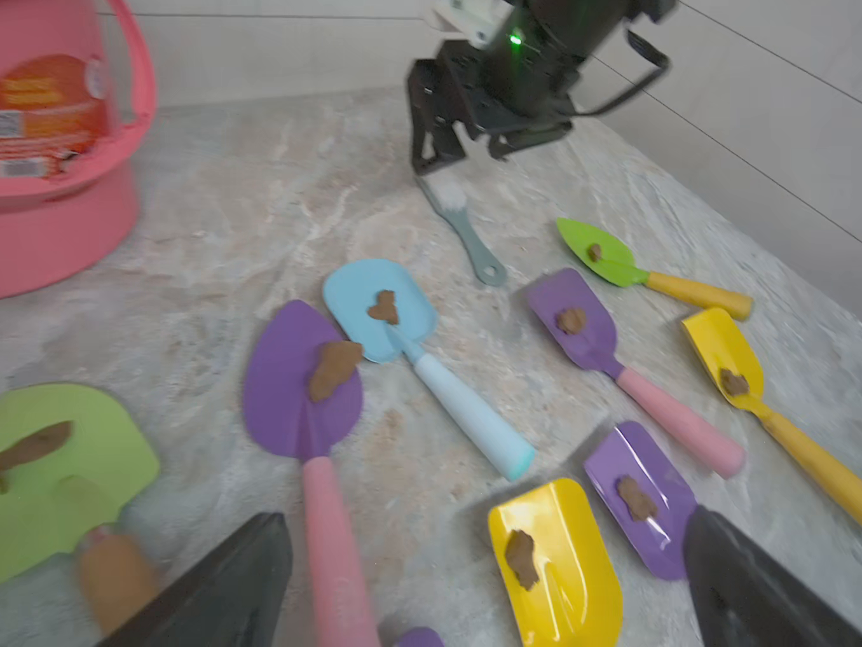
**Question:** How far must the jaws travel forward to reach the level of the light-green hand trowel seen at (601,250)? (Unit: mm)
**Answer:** 352

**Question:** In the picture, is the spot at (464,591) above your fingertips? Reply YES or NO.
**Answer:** NO.

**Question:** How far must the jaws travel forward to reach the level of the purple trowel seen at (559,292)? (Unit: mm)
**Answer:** 273

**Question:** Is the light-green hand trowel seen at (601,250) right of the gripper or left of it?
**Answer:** right

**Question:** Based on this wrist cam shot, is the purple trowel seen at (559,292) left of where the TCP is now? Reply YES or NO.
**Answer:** NO.

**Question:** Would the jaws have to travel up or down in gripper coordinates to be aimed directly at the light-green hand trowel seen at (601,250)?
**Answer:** down

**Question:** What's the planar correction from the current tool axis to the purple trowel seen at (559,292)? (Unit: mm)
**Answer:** 62 to the right; 89 down

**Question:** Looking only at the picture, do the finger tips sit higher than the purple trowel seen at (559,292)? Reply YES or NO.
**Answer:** NO.

